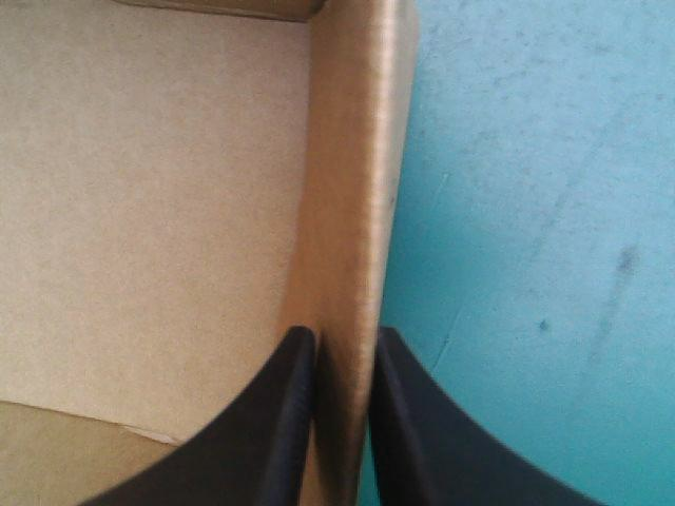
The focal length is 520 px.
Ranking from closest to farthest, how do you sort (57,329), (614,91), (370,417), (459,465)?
(459,465)
(370,417)
(614,91)
(57,329)

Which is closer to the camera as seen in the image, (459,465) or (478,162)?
(459,465)

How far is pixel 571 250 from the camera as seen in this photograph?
0.628ft

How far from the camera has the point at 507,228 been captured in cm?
19.3

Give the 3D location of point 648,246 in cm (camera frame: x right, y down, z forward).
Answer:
(11.1, 0.6, 18.7)

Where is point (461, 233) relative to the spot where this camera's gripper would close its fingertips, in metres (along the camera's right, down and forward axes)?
(0.046, -0.030, 0.074)

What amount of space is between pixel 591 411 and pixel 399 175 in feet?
0.380

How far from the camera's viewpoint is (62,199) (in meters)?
0.210

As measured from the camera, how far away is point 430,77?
189 millimetres

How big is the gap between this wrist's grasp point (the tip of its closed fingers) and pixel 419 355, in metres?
0.091

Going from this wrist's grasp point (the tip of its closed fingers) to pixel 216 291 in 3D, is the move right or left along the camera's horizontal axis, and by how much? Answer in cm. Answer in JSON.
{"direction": "left", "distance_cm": 4.8}

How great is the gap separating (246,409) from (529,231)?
141mm

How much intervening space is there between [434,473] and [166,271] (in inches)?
6.40

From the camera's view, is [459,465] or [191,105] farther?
[191,105]

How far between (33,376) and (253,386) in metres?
0.175

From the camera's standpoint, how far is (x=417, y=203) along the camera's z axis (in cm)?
19.7

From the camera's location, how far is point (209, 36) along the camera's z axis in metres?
0.189

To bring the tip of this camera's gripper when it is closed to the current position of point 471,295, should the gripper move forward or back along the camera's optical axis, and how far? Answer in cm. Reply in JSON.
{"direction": "forward", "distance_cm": 7.7}

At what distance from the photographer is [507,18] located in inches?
7.19

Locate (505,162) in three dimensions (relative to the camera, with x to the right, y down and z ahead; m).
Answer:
(0.062, -0.024, 0.190)

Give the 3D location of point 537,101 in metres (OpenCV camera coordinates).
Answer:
(0.071, -0.045, 0.185)

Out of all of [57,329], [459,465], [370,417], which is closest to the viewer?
[459,465]

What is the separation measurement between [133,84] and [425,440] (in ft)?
0.564

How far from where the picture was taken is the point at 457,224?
19.6 centimetres

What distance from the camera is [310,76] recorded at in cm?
18.3

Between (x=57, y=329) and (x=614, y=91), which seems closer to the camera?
(x=614, y=91)

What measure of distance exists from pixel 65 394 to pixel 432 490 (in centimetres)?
20.3
